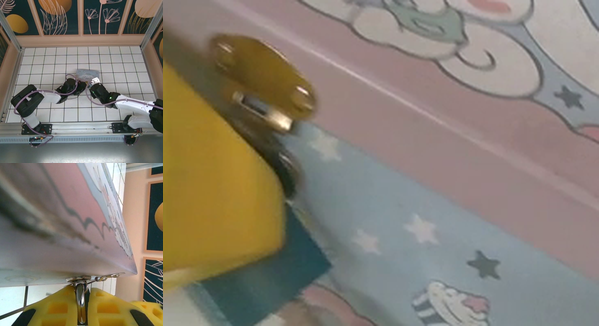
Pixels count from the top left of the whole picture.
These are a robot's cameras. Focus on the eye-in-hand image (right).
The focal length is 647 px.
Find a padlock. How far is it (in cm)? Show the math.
Pixel: (258, 284)
Edges: (208, 320), (310, 237)
Size in pixels = √((310 - 208)² + (320 - 237)²) = 132 px
Actual size ≈ 2.4 cm
Depth = focal length · actual size / size in pixels = 647 · 2.4 / 132 = 11.8 cm
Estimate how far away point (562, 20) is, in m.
0.135
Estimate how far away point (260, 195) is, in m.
0.111
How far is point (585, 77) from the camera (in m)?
0.123
